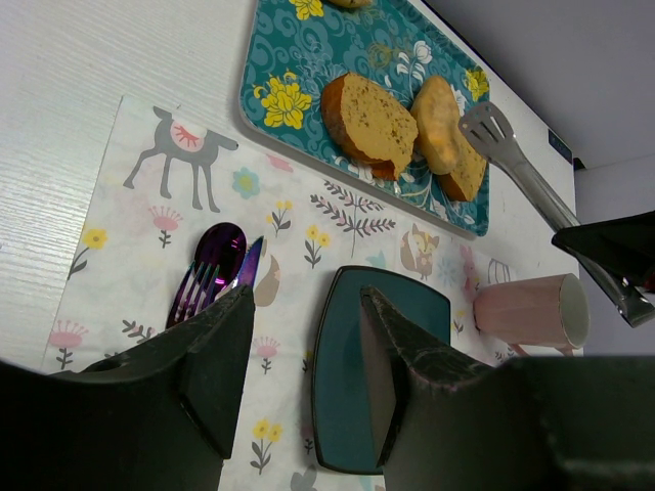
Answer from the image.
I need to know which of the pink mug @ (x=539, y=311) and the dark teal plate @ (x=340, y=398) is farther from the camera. The pink mug
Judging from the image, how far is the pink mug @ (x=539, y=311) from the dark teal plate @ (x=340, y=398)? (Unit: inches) About 9.9 inches
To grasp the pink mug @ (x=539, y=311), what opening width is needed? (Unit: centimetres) About 7.5 centimetres
